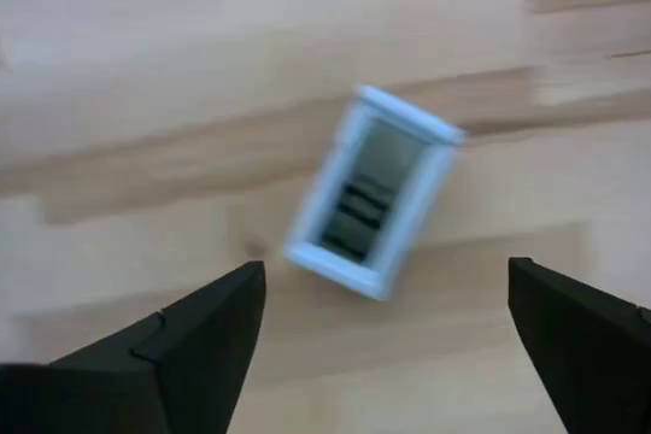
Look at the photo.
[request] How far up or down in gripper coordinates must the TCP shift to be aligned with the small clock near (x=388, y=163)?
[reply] Up 2.3 centimeters
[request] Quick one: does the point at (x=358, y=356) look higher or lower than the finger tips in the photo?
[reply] Lower
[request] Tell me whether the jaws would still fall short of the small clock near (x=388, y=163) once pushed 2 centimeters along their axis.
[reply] Yes
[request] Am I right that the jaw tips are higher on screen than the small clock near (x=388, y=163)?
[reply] No
